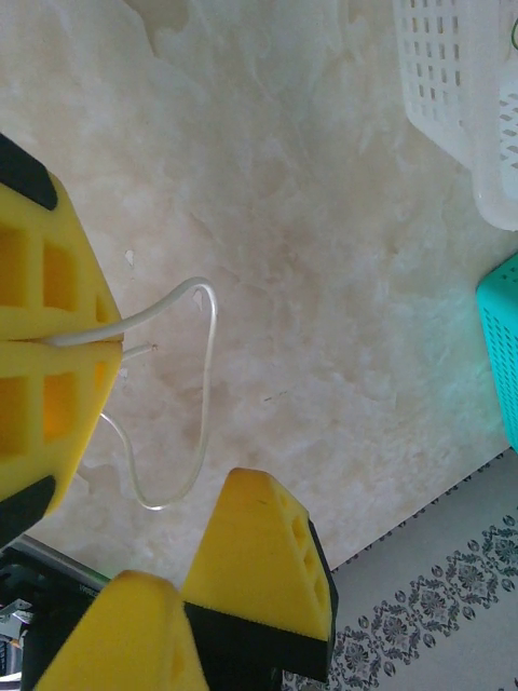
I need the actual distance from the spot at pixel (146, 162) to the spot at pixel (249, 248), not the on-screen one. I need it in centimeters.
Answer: 8
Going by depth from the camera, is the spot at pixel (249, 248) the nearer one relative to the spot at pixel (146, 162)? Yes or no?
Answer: No
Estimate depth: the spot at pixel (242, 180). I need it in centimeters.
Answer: 25
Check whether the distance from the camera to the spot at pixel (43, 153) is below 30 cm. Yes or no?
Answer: Yes
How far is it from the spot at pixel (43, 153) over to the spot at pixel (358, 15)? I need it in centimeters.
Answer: 19
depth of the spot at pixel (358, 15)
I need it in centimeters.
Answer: 23
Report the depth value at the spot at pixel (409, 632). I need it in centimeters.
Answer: 53
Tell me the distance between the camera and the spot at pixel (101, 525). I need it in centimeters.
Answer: 35
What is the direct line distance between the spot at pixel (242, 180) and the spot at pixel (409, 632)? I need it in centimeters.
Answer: 58
